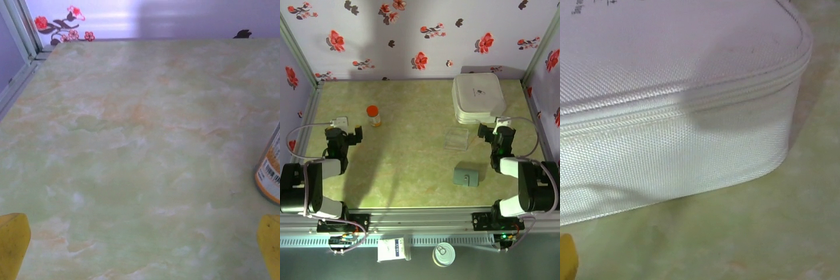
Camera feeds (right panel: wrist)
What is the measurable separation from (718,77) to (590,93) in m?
0.060

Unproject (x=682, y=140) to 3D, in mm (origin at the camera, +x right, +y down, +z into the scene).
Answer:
(-9, 0, 165)

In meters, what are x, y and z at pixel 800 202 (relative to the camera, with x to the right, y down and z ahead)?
(0.067, 0.042, 0.206)

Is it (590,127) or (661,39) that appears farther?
(661,39)

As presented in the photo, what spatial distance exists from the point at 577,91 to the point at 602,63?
0.022m

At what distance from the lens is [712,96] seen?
0.484 ft

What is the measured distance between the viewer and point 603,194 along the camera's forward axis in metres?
0.189

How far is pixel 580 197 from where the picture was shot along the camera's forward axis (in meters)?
0.188

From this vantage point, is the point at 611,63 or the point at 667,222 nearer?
the point at 611,63

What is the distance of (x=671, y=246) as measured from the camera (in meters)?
0.197

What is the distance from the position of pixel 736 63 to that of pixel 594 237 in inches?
5.55

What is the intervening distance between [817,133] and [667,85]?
0.482ft

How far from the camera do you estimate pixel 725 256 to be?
18.9 cm

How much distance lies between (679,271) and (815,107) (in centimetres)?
17.0

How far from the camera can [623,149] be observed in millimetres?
162

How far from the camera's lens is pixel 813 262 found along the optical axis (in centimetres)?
18.1

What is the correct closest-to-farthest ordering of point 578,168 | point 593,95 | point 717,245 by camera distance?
point 593,95, point 578,168, point 717,245

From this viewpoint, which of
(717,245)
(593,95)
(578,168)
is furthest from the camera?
(717,245)

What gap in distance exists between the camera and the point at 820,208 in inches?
7.94

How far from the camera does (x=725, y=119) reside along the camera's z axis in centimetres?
16.0

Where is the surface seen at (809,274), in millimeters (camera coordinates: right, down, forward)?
(63, 77, 177)

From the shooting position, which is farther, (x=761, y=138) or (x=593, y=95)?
(x=761, y=138)

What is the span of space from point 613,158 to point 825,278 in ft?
0.442
